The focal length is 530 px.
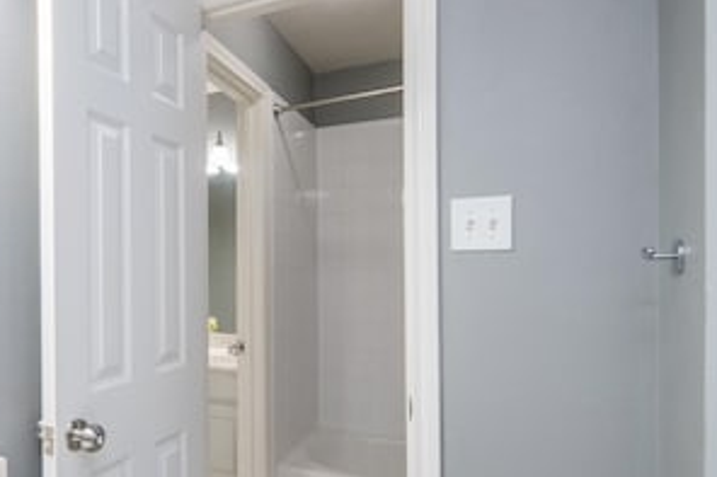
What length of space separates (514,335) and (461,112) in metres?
0.53

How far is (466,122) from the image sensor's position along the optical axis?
1406mm

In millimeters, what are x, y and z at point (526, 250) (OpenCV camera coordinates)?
(334, 38, 1369)

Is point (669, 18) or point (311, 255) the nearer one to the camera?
point (669, 18)

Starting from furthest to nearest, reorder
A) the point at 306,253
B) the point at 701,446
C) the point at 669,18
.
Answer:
the point at 306,253 > the point at 669,18 > the point at 701,446

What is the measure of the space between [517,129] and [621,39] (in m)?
0.25

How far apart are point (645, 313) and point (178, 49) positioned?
125cm

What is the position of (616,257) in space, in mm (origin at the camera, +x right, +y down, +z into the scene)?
(494, 53, 1345)

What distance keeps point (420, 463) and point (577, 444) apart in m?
0.33

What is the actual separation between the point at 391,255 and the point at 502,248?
1.73 meters

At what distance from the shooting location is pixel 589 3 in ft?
4.55

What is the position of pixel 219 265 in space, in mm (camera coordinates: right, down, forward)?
(-850, 161, 3000)

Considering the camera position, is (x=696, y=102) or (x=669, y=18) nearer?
(x=696, y=102)

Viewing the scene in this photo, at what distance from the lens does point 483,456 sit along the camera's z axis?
1.34 m

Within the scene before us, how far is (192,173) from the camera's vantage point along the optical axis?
144 cm

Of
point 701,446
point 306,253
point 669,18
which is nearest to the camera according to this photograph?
point 701,446

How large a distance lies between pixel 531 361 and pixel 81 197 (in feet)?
3.48

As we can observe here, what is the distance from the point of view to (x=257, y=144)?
2.32 m

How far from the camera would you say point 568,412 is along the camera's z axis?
1.33 m

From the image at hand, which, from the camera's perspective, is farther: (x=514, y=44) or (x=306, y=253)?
(x=306, y=253)

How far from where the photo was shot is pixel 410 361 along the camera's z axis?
1.38 m

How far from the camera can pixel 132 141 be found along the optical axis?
116cm

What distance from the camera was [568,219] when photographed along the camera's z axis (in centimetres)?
136
